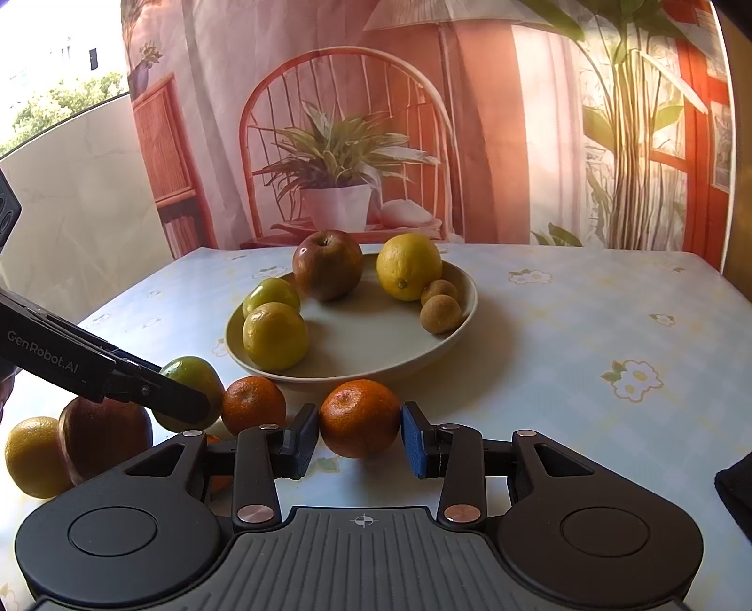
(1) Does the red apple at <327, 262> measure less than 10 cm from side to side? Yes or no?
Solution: Yes.
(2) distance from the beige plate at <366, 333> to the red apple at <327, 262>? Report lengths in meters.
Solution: About 0.073 m.
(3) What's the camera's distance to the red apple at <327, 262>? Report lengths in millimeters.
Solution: About 291 mm.
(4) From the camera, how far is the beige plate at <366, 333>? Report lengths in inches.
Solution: About 10.4 in.
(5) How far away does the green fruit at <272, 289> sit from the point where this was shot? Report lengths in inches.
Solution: About 10.5 in.
